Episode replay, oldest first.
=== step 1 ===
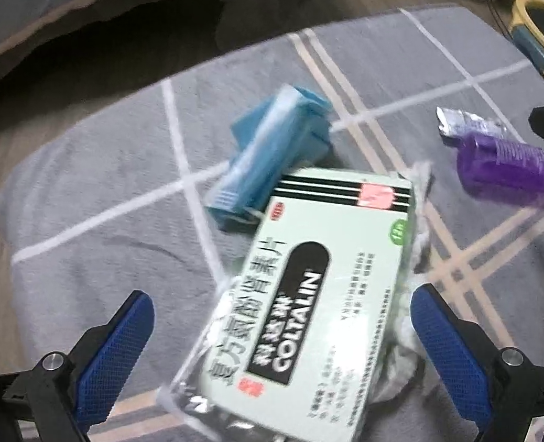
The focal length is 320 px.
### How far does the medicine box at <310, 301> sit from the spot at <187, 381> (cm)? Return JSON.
{"answer_cm": 7.8}

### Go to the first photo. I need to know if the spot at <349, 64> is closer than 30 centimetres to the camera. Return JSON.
{"answer": true}

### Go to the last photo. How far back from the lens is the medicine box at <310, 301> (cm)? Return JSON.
{"answer_cm": 13.0}

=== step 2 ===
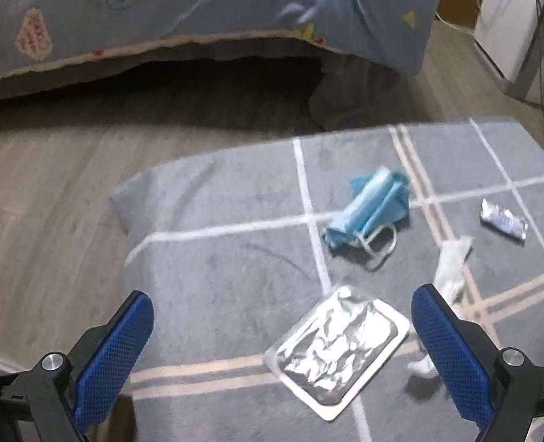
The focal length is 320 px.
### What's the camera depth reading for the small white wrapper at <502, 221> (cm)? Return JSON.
{"answer_cm": 26.7}

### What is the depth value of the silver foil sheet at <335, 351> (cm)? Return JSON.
{"answer_cm": 21.6}

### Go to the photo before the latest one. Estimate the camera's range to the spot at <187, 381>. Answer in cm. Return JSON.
{"answer_cm": 14.7}

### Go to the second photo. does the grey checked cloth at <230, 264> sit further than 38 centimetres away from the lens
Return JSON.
{"answer": false}

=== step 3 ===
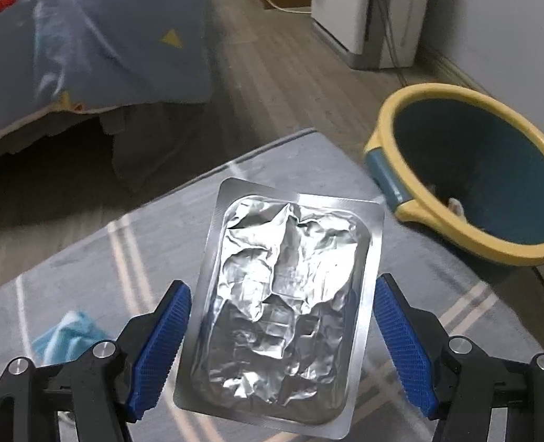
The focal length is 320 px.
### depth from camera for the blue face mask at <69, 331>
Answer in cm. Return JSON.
{"answer_cm": 18.1}

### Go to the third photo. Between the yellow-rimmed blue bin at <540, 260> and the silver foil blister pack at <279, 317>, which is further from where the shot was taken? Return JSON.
{"answer": "yellow-rimmed blue bin"}

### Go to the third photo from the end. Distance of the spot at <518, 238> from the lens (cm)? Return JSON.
{"answer_cm": 16.9}

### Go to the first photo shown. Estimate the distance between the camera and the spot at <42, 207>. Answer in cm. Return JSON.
{"answer_cm": 19.8}

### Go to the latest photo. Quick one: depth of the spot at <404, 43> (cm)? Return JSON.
{"answer_cm": 82.0}

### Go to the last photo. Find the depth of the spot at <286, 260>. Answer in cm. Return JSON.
{"answer_cm": 11.6}

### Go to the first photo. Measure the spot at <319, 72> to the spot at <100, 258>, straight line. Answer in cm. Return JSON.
{"answer_cm": 20.8}

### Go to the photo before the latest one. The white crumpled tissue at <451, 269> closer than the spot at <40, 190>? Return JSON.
{"answer": true}

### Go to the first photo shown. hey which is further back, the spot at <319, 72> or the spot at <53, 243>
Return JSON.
{"answer": "spot at <319, 72>"}

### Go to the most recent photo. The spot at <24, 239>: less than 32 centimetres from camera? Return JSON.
{"answer": false}

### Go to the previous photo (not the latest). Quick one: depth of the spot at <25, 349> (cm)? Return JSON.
{"answer_cm": 42.4}

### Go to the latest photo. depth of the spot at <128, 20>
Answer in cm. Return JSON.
{"answer_cm": 37.6}

